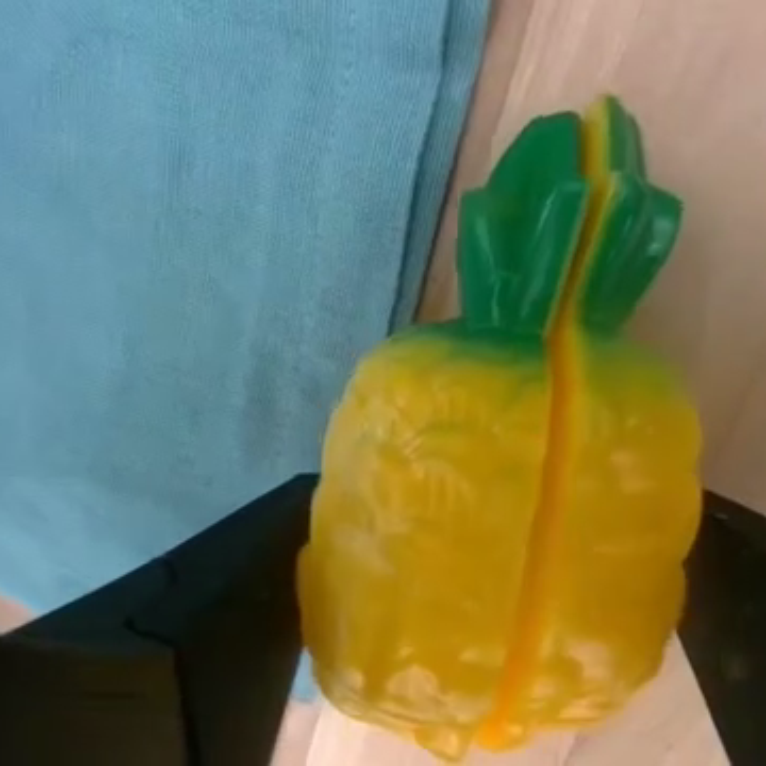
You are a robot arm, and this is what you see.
(1) For the green crown to be deleted by the crop, which half of the frame should be trimmed off, right or left?
Solution: right
(2) After a quarter turn to the left, which edge would the green crown be closer to, the bottom or top?
Solution: top
